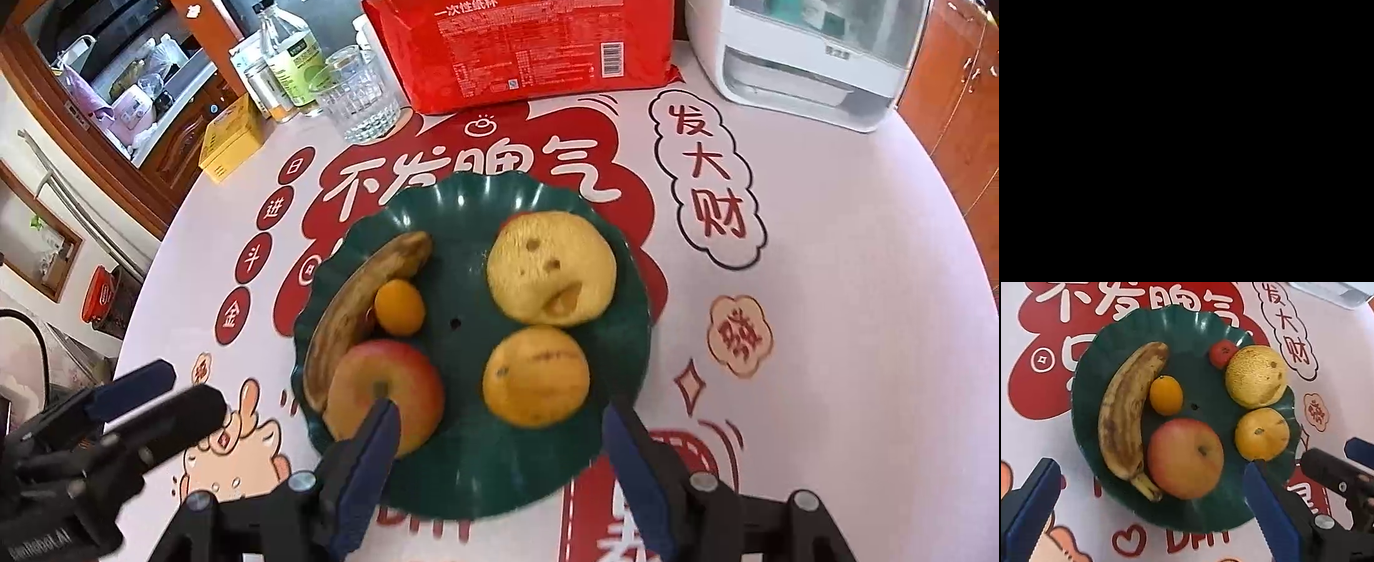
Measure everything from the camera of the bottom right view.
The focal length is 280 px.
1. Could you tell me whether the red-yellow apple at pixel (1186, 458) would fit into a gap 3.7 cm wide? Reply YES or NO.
NO
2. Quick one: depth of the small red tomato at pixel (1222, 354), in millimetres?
295 mm
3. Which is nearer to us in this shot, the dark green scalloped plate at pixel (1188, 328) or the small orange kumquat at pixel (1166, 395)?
the small orange kumquat
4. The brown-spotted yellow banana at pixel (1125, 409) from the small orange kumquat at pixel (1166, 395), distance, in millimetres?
41 mm
